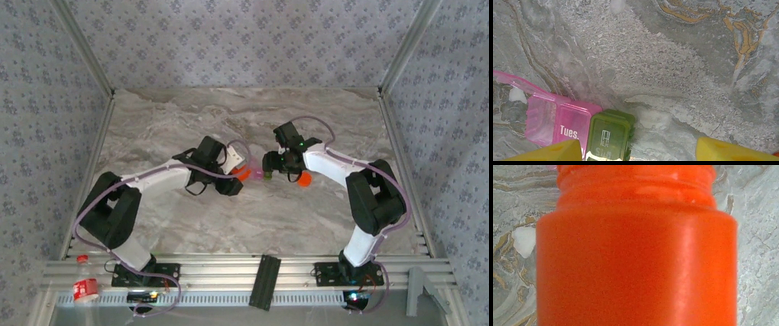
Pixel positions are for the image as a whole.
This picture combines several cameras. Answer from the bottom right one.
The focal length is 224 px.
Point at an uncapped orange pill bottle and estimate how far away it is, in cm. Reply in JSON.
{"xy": [638, 285], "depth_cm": 4.7}
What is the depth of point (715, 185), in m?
0.176
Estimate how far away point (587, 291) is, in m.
0.049
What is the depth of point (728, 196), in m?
0.177
